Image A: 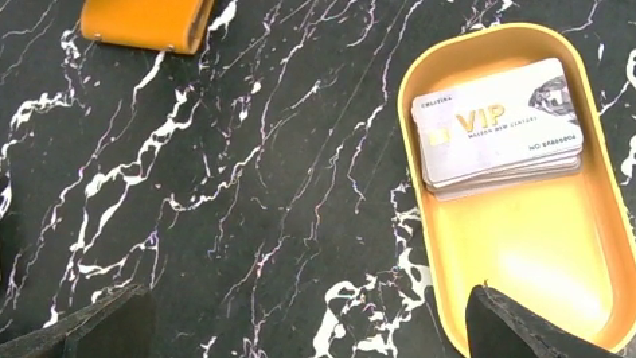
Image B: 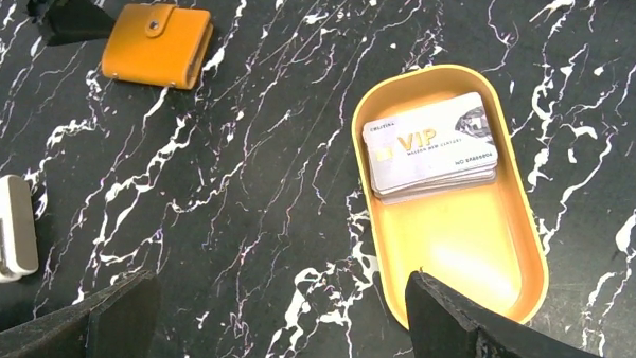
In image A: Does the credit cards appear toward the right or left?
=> right
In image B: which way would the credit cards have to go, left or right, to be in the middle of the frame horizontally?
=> left
